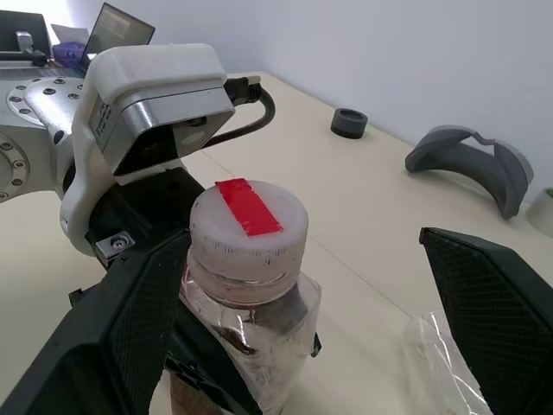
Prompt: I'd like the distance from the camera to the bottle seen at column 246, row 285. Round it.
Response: 10 cm

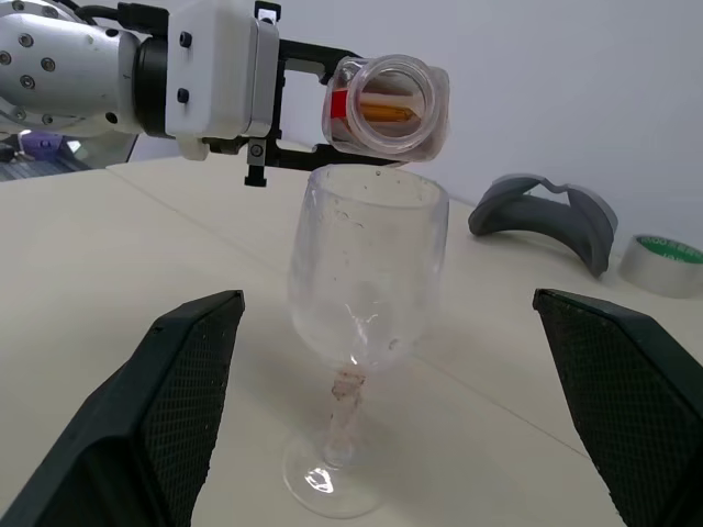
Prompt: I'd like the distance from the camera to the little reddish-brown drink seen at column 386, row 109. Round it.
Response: 19 cm

